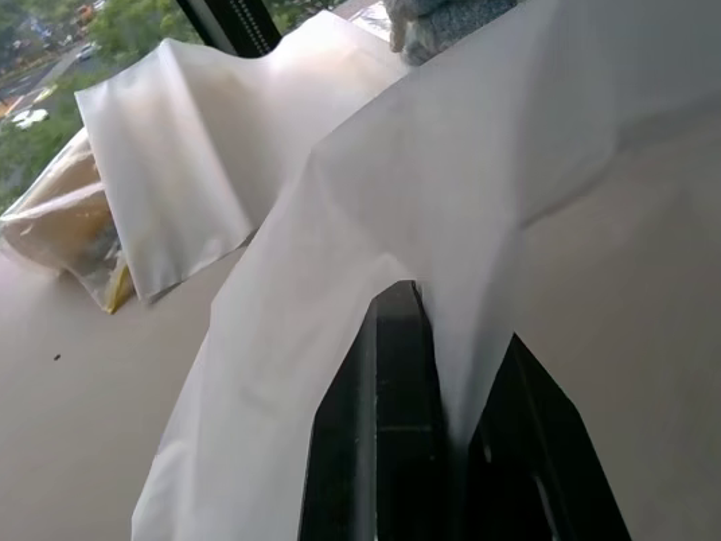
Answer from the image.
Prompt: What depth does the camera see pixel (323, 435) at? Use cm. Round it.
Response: 6 cm

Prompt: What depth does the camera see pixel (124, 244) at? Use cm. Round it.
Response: 37 cm

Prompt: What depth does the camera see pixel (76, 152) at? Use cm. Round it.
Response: 42 cm

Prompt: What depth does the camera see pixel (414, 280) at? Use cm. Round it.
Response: 9 cm

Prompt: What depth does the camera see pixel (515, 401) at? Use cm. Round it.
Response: 6 cm

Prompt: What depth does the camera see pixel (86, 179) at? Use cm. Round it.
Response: 42 cm

